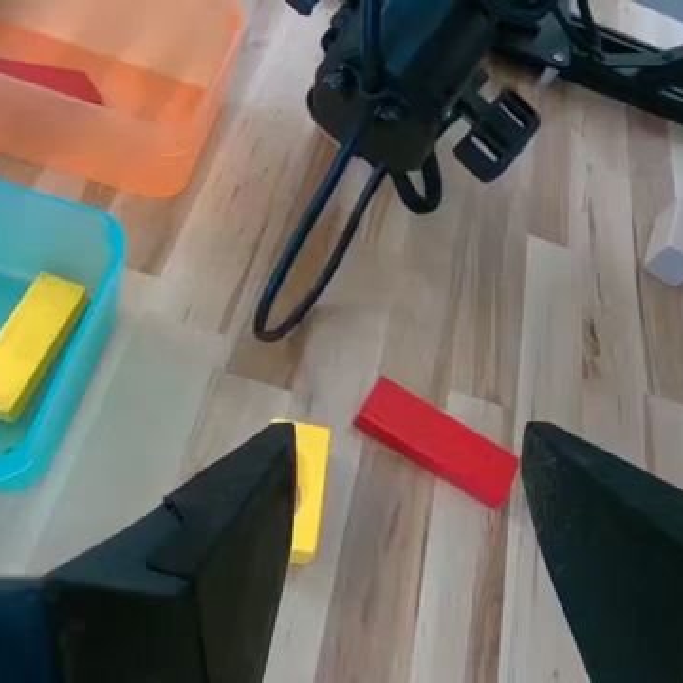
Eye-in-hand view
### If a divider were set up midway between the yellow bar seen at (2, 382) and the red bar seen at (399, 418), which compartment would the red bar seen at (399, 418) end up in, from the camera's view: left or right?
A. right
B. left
A. right

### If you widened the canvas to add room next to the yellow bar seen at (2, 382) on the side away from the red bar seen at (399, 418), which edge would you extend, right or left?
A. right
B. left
B. left

